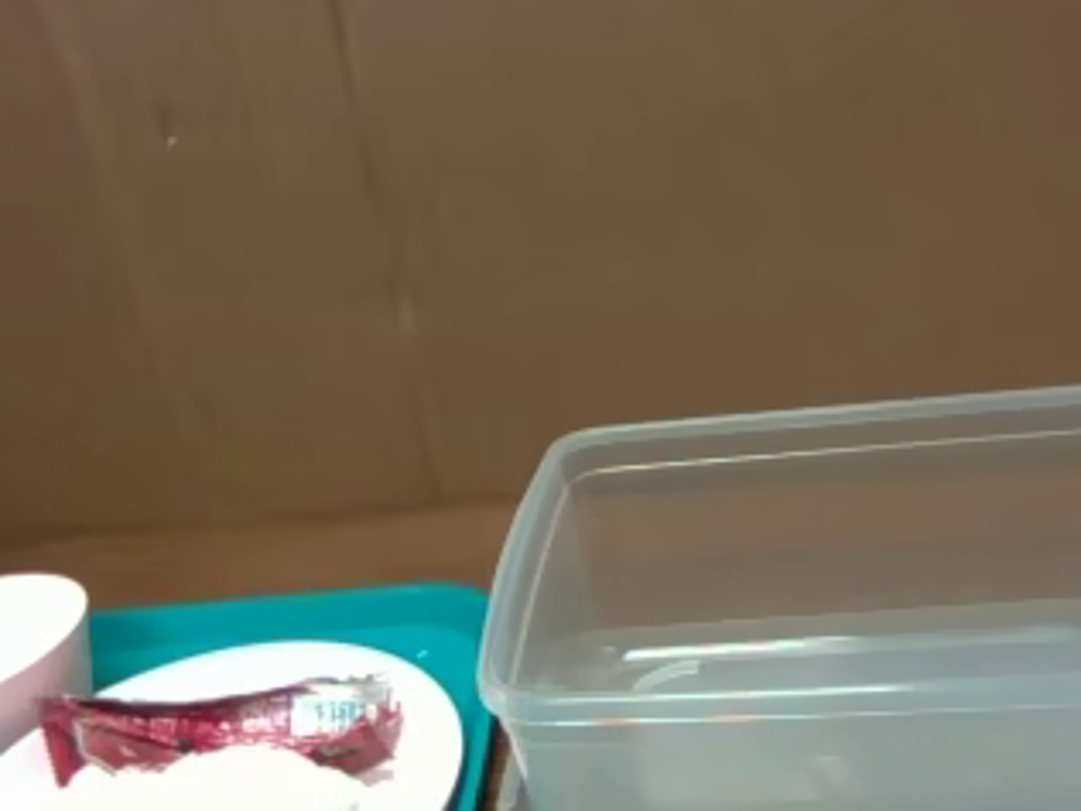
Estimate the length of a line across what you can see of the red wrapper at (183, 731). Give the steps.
Physical span: about 13.5 cm
Edge pixels: (46, 738), (398, 722)
Apparent span = sqrt((398 - 46)^2 + (738 - 722)^2) = 352 px
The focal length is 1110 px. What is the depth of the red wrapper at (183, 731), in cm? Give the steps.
Depth = focal length * physical span / apparent span = 1110 * 13.5 / 352 = 42.6 cm
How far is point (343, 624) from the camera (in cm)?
52.4
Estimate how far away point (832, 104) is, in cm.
53.0
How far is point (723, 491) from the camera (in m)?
0.43
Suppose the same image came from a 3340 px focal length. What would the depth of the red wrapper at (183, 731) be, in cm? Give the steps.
Depth = focal length * physical span / apparent span = 3340 * 13.5 / 352 = 128.1 cm
